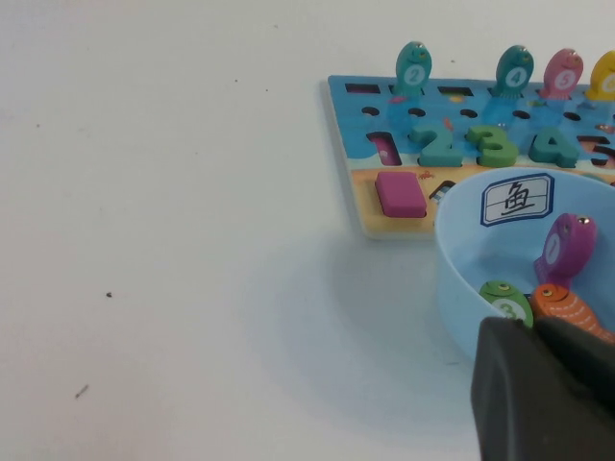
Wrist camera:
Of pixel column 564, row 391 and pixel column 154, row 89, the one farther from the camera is pixel column 154, row 89.
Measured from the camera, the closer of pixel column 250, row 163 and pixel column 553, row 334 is pixel column 553, row 334.
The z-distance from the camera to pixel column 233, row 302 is 283 mm.
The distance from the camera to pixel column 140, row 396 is 241 mm.
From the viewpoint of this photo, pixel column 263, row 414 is 239 mm away.
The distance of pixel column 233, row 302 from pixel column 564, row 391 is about 213 mm.
